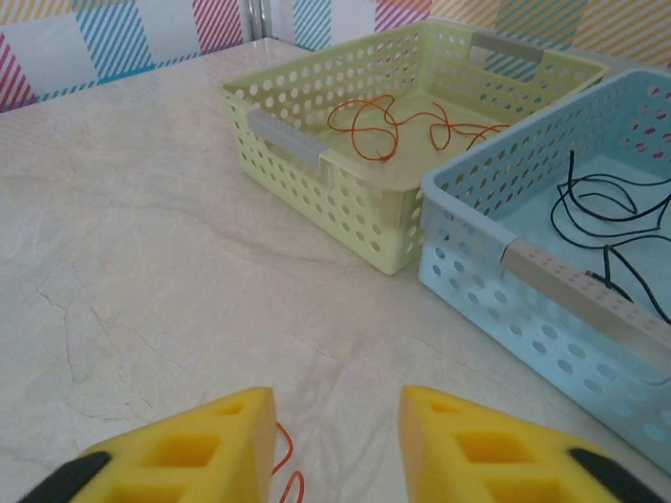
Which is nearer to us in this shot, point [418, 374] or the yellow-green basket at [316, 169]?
point [418, 374]

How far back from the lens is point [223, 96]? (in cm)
~32.0 cm

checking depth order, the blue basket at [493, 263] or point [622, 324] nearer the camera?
point [622, 324]

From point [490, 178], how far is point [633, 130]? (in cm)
~20.1 cm

